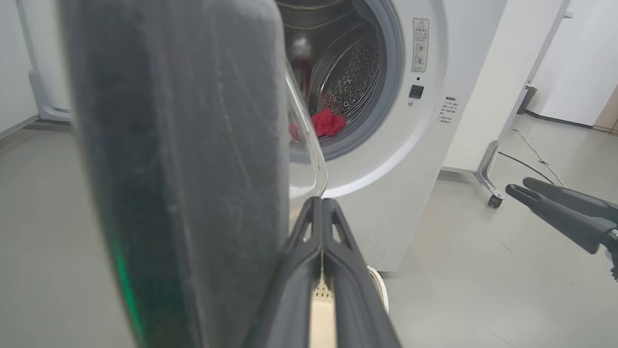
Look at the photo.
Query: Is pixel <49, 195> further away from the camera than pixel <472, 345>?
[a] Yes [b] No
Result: [a]
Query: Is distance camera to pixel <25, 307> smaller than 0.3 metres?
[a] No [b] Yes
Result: [a]
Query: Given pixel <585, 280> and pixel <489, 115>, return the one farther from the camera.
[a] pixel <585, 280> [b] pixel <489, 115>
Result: [b]
